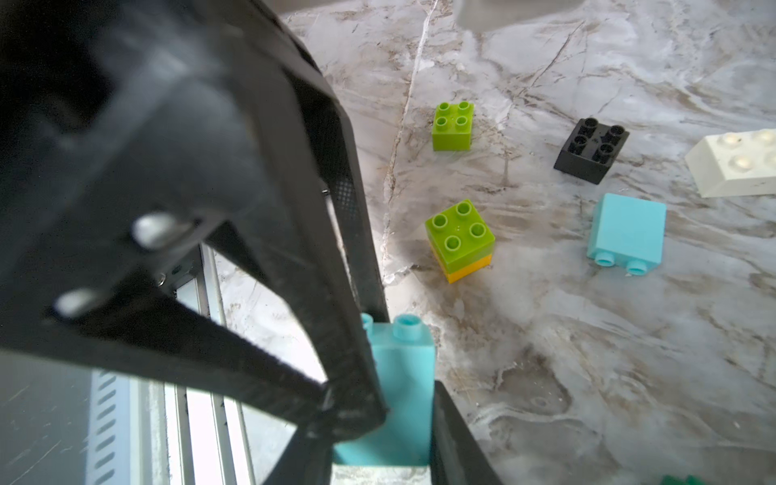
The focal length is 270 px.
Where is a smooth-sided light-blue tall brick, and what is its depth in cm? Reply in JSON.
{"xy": [629, 221], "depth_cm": 16.6}
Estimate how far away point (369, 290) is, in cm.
9.8
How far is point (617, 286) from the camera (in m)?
0.17
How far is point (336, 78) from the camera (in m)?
0.32
